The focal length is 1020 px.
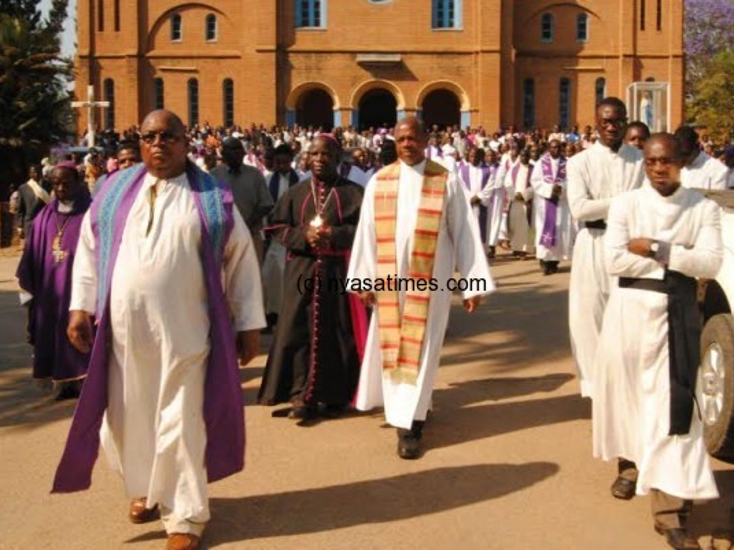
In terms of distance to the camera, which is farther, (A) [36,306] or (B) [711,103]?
(B) [711,103]

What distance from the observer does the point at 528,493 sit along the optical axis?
541cm

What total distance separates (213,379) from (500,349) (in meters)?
5.07

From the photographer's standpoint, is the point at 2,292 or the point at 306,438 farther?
the point at 2,292

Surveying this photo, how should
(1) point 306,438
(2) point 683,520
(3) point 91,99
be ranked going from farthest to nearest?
(3) point 91,99
(1) point 306,438
(2) point 683,520

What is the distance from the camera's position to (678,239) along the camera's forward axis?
15.8 ft

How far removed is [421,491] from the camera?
17.9ft

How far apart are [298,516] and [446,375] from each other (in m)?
3.49

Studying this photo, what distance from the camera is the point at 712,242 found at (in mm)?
4723

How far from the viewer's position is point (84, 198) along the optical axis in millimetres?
8015

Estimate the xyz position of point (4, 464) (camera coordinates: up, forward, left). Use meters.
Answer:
(-1.14, 6.17, 2.19)

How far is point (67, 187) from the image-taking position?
781 centimetres

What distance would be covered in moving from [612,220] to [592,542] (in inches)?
60.5

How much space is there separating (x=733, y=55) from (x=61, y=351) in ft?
128

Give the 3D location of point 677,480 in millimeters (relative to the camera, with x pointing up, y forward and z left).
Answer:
(-937, 4602, -1412)

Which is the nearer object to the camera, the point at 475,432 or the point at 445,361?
the point at 475,432

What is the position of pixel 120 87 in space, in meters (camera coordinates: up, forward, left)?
(8.24, 44.69, 10.82)

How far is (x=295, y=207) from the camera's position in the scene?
23.7ft

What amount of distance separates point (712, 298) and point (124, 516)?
11.7ft

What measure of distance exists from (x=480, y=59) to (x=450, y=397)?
37721 mm

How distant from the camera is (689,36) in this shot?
59.5 meters

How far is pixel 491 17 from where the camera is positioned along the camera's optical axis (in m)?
43.6

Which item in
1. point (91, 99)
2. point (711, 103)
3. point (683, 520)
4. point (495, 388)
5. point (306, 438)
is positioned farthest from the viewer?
point (711, 103)
